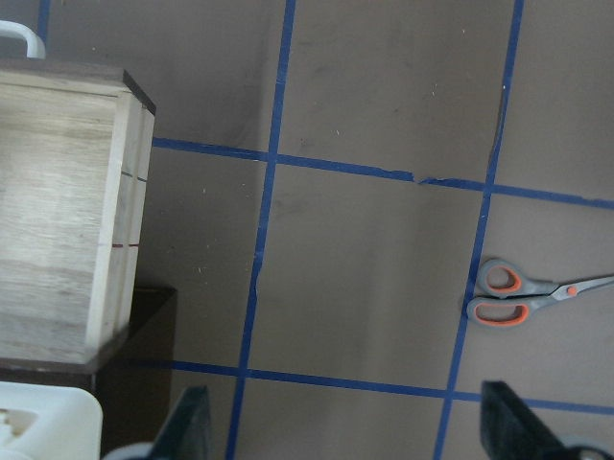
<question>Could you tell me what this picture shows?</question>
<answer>A pair of scissors lies on a dark surface marked with blue lines, with a pale wooden box-like object and a white container at the left and dark gripper tips at the bottom edge.</answer>
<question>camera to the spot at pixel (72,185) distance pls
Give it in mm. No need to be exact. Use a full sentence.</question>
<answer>The depth of the spot at pixel (72,185) is 352 mm.</answer>
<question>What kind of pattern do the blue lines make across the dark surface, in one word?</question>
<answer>Grid</answer>
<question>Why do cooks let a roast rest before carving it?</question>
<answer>To help it keep its juices</answer>
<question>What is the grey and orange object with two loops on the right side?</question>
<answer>It is a pair of scissors.</answer>
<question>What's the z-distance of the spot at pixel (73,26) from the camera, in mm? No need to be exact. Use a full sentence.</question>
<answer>The spot at pixel (73,26) appears at a camera distance of 443 mm.</answer>
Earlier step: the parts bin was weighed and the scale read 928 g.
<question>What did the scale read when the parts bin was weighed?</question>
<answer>The scale read 928 g.</answer>
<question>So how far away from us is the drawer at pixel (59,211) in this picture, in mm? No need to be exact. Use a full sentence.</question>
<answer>The distance between the lens and the drawer at pixel (59,211) is 351 mm.</answer>
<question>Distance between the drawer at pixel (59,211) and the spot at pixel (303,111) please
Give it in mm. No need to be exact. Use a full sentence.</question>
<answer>Measured point to point, the drawer at pixel (59,211) and the spot at pixel (303,111) are 248 mm apart.</answer>
